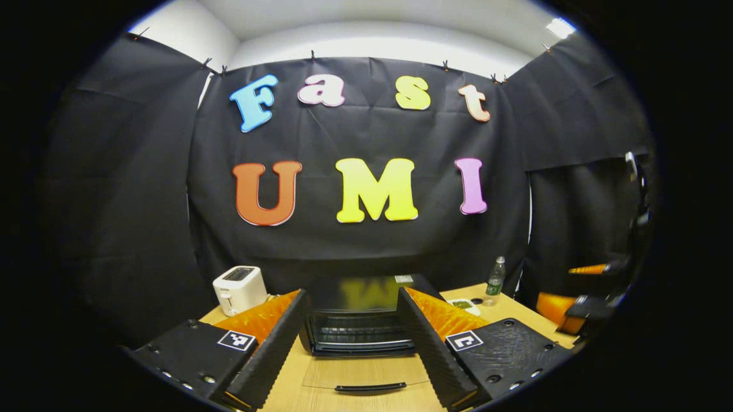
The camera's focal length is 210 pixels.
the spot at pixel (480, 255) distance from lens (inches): 33
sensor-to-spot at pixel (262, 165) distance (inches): 29
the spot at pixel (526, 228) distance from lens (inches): 33
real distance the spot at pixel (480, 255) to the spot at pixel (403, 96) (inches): 36
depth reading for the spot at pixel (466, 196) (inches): 32
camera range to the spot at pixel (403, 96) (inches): 32
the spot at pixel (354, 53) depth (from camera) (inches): 33
